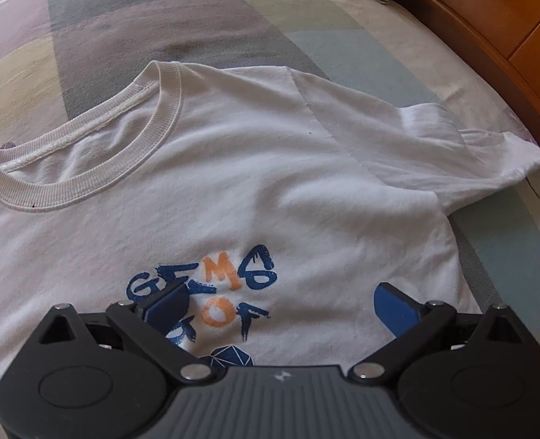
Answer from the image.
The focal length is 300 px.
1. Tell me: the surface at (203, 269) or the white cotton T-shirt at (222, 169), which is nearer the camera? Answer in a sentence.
The closer one is the surface at (203, 269).
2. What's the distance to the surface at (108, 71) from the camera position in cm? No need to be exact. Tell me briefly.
About 20 cm from the camera.
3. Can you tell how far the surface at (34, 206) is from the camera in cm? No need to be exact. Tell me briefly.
Looks like 14 cm.
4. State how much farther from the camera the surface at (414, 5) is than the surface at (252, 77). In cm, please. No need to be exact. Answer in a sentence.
It's 29 cm farther away.
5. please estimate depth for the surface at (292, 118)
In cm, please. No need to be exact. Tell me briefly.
Roughly 21 cm from the viewpoint.
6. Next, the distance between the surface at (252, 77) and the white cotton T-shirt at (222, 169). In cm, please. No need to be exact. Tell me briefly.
About 9 cm, straight-line.
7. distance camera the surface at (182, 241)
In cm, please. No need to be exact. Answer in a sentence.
That's 16 cm.
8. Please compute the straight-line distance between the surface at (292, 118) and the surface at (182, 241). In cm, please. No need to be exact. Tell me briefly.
Somewhere around 12 cm.
